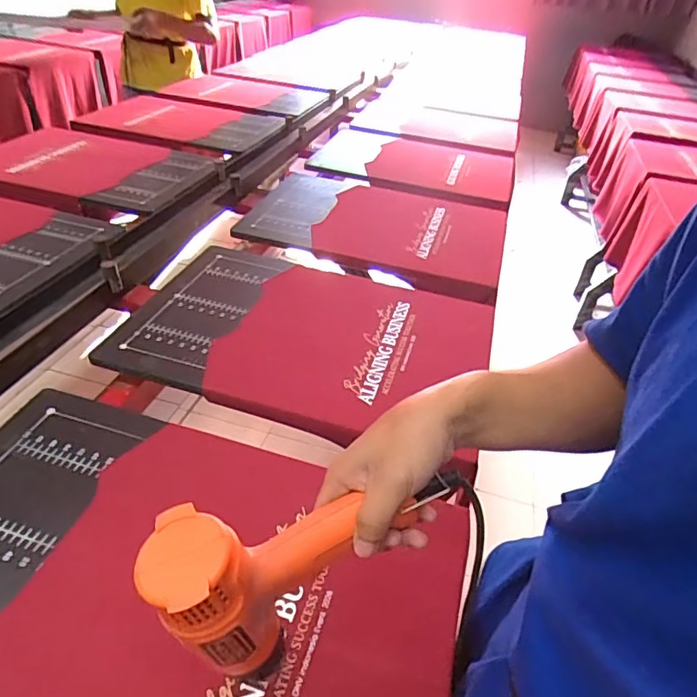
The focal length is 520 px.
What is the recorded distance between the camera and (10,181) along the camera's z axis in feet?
4.533

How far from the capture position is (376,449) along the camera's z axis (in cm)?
35.5

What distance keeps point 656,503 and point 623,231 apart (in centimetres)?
196.1

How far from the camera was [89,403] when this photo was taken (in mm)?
722

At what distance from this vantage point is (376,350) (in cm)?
87.4

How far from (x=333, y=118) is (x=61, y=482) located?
5.894ft

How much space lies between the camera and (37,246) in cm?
105.0

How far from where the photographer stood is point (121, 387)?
817mm

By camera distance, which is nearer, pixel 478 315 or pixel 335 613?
pixel 335 613

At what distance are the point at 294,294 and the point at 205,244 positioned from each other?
54.3cm

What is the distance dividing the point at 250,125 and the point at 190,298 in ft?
3.737

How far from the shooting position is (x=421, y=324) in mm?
958

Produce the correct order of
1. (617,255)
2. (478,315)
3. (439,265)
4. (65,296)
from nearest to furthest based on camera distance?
(65,296), (478,315), (439,265), (617,255)

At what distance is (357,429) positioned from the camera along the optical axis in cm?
73.7

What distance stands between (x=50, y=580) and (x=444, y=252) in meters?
0.977

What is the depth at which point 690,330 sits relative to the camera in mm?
285

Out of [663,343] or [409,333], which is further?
[409,333]

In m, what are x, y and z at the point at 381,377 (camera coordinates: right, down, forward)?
(0.052, 0.047, 0.828)

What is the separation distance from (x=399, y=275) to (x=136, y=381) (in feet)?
1.868

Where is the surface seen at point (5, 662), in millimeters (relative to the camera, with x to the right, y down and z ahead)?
(-312, 285, 468)

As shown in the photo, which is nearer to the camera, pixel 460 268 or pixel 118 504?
pixel 118 504

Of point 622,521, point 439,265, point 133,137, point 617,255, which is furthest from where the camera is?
point 617,255

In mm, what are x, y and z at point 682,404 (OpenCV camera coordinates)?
(176, 29, 271)
